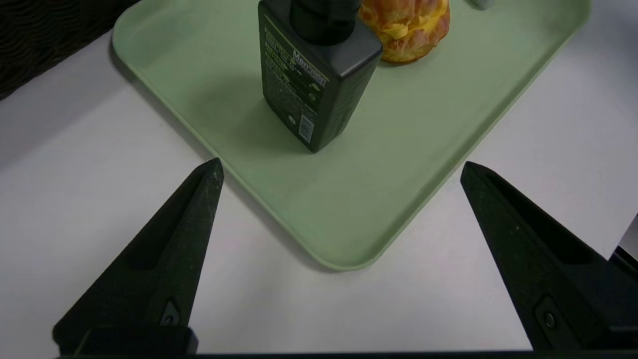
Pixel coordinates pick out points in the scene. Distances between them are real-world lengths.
> Checking: how far is point (29, 122) from point (335, 229)?
237 mm
> Checking: how far is point (261, 228) from point (127, 334)?
174 mm
> Checking: how far is point (338, 75) from point (192, 319)?
178 mm
> Could you estimate how far point (29, 122) is from the camera?
232 mm
> Camera-to-point (39, 272) range?
207 mm
